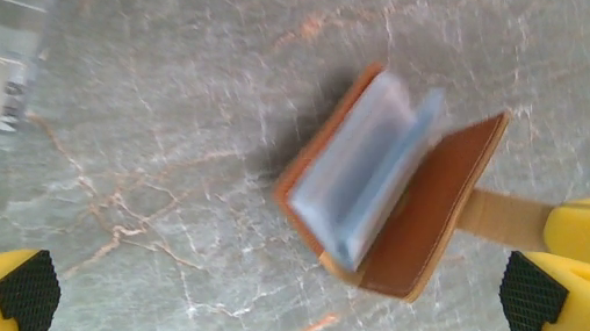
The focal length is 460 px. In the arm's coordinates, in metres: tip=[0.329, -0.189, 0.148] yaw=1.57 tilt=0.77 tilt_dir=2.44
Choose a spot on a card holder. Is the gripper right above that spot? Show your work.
Card holder: at (389, 180)
Spot straight below the gripper: (127, 209)
Offset right in the picture ≈ 0.132 m
Offset up in the picture ≈ 0.009 m
Picture right, in the arm's axes = (cos(yaw), sin(yaw)) = (cos(1.57), sin(1.57)) = (0.001, 1.000)
Picture up, in the arm's axes = (-sin(yaw), cos(yaw)) = (-1.000, 0.001)
Move = offset right × picture right + offset up × picture up = 0.132 × (0.001, 1.000) + 0.009 × (-1.000, 0.001) = (-0.009, 0.132) m
Target = tip + move = (0.329, -0.189) + (-0.009, 0.132) = (0.320, -0.057) m
Distance to move = √((-0.009)² + 0.132²) = 0.132 m
Lined up (within 0.02 m)? 0.132 ≥ 0.02, so no
